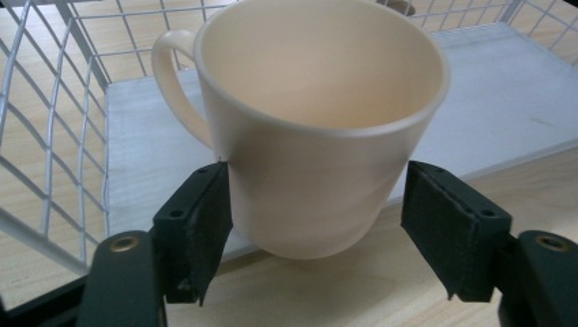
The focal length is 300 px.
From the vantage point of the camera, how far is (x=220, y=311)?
0.471 ft

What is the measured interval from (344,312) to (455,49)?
25.6 centimetres

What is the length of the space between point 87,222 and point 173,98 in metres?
0.106

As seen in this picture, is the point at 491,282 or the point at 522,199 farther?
the point at 522,199

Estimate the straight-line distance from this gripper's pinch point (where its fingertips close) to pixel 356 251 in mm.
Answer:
74

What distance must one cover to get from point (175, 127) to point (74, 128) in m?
0.078

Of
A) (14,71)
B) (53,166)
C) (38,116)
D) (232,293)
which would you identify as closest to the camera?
(232,293)

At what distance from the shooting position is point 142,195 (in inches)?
6.35

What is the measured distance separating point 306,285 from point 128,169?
0.119m

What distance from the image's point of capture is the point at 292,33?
0.119 m

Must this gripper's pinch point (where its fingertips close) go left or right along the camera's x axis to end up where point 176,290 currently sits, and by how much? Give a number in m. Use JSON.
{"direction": "left", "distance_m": 0.036}

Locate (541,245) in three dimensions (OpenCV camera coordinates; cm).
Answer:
(5.3, 1.7, 6.2)

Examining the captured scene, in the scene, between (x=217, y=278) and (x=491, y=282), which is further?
(x=217, y=278)

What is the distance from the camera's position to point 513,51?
0.923ft

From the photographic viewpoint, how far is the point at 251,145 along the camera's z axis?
76 millimetres

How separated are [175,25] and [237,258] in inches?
9.60

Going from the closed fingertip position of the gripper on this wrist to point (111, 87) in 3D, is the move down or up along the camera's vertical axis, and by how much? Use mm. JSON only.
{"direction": "up", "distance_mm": 62}

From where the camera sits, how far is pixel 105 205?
157 mm

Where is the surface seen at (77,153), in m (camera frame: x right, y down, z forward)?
(-0.140, -0.007, 0.194)

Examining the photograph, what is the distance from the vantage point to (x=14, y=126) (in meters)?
0.204

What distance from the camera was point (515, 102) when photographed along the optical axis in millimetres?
233

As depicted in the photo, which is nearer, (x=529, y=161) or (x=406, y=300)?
(x=406, y=300)

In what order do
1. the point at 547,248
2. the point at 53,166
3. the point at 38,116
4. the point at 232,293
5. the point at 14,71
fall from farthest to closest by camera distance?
the point at 14,71 → the point at 38,116 → the point at 53,166 → the point at 232,293 → the point at 547,248

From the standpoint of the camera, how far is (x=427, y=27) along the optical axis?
30.4 centimetres

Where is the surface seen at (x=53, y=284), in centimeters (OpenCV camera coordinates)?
(-11.7, 6.0, 14.5)

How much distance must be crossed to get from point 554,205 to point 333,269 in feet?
0.527

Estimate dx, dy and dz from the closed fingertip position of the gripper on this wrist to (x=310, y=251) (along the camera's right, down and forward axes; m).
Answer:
(0.000, 0.032, 0.019)
